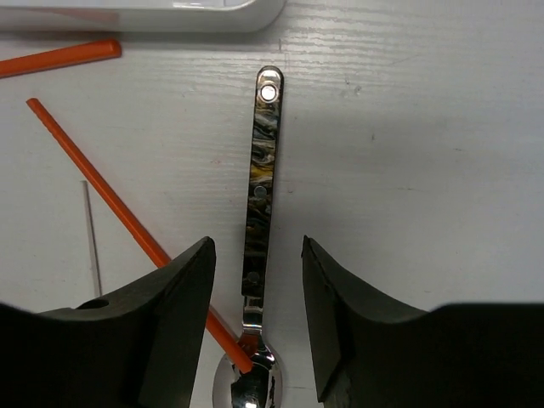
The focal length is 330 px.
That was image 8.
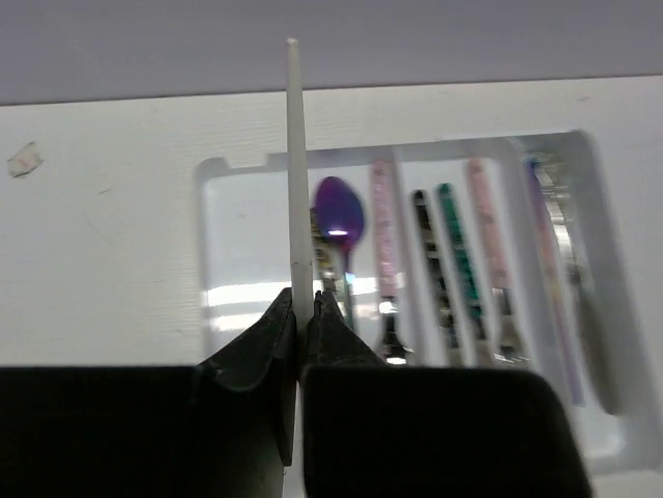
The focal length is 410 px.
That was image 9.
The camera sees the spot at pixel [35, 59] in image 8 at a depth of 0.158 m.
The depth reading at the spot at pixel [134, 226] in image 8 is 0.181 m.
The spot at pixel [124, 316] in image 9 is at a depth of 0.314 m.
